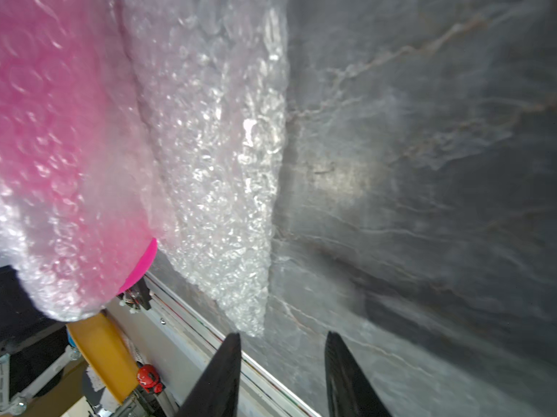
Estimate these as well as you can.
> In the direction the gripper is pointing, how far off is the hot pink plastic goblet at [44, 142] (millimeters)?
24
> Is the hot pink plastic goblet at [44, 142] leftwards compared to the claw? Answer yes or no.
Yes
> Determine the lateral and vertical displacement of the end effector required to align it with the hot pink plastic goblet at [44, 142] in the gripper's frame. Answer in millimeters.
left by 85 / up by 69
